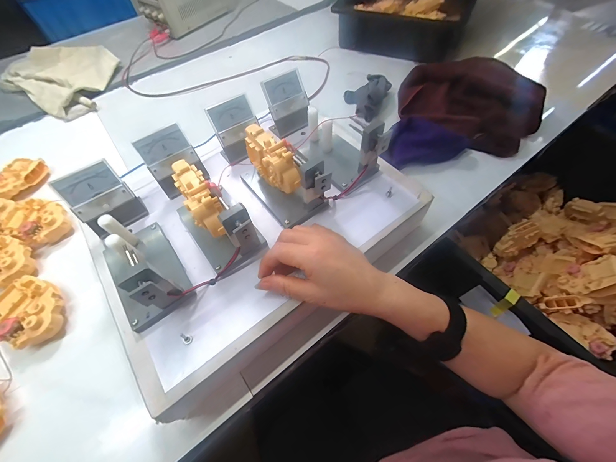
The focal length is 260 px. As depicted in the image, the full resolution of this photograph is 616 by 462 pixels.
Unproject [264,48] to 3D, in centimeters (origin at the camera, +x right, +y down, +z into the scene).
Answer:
(-12.3, -51.3, 73.5)

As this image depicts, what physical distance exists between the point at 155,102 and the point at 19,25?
1462 millimetres

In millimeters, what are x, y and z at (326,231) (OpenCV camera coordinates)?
(21, 0, 299)

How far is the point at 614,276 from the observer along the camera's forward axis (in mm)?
471

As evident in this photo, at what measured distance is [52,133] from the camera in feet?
1.869

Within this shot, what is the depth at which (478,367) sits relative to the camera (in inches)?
10.91

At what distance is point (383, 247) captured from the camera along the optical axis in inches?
12.97

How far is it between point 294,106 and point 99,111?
0.512m

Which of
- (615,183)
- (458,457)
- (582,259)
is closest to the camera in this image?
(458,457)

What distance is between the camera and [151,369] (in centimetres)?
25.8

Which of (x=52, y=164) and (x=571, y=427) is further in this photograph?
(x=52, y=164)

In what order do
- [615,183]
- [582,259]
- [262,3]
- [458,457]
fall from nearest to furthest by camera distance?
[458,457]
[582,259]
[615,183]
[262,3]

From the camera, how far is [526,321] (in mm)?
411

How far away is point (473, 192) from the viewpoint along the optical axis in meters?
0.446

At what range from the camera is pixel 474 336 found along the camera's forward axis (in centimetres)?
27.3

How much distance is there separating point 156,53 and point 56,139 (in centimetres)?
38.0

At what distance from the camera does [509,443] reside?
355 millimetres

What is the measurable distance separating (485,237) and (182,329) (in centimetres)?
67.3

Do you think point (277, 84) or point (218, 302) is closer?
point (218, 302)

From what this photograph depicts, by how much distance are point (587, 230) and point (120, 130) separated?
107.0cm

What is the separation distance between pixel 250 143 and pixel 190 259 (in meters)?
0.163

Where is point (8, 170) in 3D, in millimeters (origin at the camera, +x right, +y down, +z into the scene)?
(-540, -108, 469)

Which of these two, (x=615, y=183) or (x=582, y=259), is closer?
(x=582, y=259)
